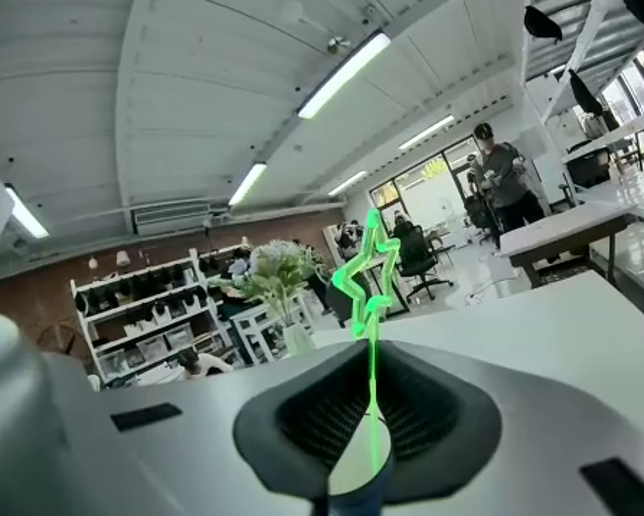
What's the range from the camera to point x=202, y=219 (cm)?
Somewhere near 546.7 cm.
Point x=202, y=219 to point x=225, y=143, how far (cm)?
Roughly 261.7 cm.
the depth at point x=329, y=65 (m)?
Approximately 2.424 m.
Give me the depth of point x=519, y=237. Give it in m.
1.246 m, roughly.
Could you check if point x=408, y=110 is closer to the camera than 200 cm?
no
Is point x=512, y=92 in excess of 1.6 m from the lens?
yes
